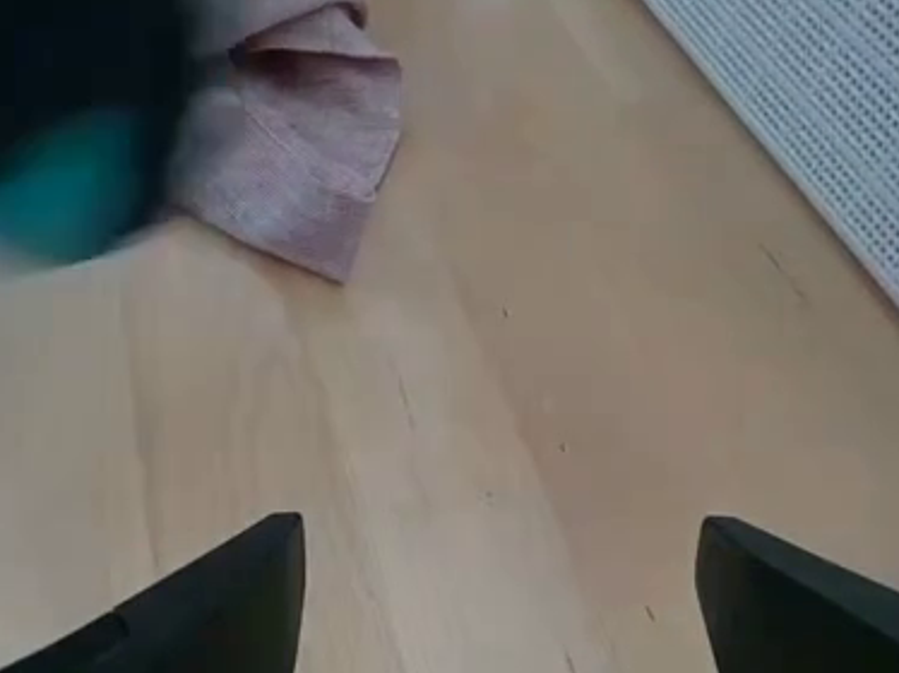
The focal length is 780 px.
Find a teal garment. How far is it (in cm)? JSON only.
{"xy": [49, 207], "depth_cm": 22.5}
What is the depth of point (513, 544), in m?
0.189
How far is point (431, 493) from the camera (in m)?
0.194
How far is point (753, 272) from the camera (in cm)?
26.0
